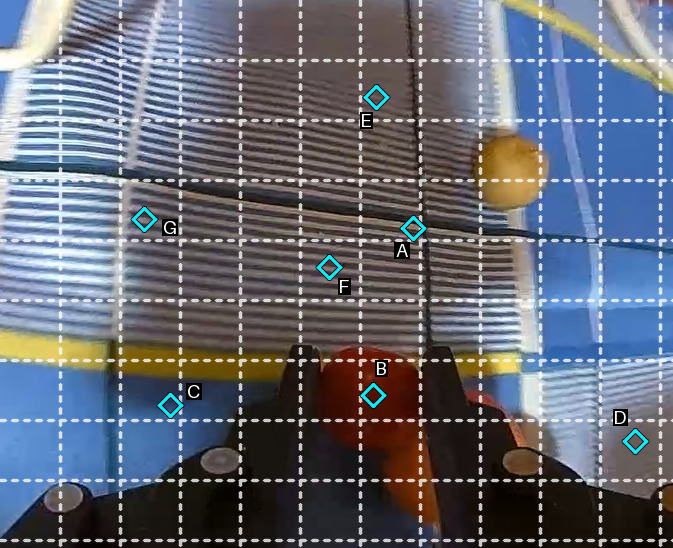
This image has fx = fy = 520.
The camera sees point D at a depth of 0.185 m.
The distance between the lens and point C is 0.123 m.
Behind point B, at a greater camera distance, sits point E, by 0.047 m.
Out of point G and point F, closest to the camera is point G.
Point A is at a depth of 0.162 m.
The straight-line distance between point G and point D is 0.201 m.
